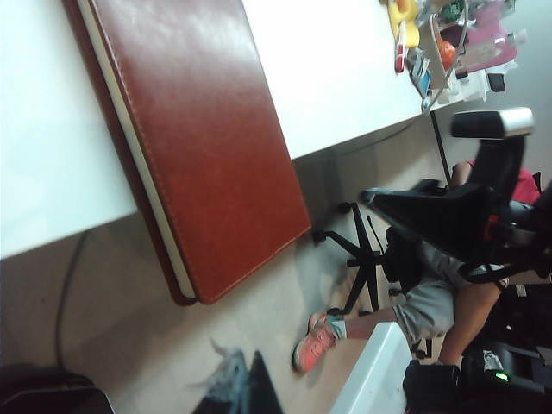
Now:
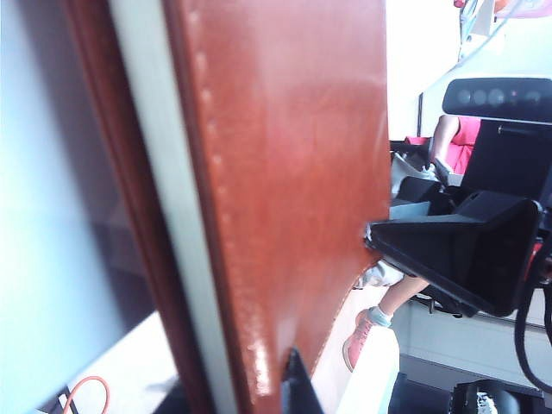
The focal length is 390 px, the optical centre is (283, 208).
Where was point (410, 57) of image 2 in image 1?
[343, 110]
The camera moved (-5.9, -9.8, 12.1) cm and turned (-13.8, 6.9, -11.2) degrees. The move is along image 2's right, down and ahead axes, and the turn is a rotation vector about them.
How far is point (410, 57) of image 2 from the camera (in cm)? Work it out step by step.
In image 1: (343, 110)
Lens distortion: small
Corrected for the turn = (343, 110) rotated by (13.8, -6.9, 11.2) degrees = (328, 15)
Parallax in x = 328 - 410 = -82 px
Pixels from centre = 328 - 283 = 45 px
Depth = (focal length * move right - pixels from centre * move ahead) / parallax = (390 * (-5.9) - 45 * 12.1) / (-82) = (-2301 - 544.5) / (-82) = -2845.5 / (-82) = 34.7 cm
